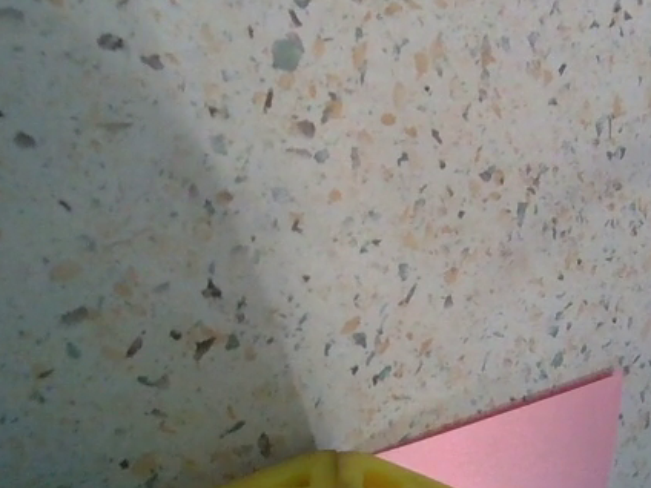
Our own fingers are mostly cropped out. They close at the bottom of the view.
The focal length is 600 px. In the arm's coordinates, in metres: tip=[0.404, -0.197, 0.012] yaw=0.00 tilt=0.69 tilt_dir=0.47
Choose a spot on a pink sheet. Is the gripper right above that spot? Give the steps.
Pink sheet: pixel (536, 459)
Spot straight below the gripper: (328, 477)
Offset right in the picture ≈ 0.053 m
Offset up in the picture ≈ -0.013 m (as if seen from straight overhead; perspective puts the point's pixel above the landing spot)
Picture right, in the arm's axes = (cos(yaw), sin(yaw)) = (cos(0.00), sin(0.00)) = (1.000, 0.000)
Picture up, in the arm's axes = (-sin(yaw), cos(yaw)) = (0.000, 1.000)
Move = offset right * picture right + offset up * picture up = 0.053 * (1.000, 0.000) + (-0.013) * (0.000, 1.000) = (0.053, -0.013) m
Goal = tip + move = (0.404, -0.197) + (0.053, -0.013) = (0.457, -0.210) m
Length of the move = sqrt(0.053^2 + (-0.013)^2) = 0.055 m
Lined up (within 0.02 m)? 0.055 >= 0.02, so no
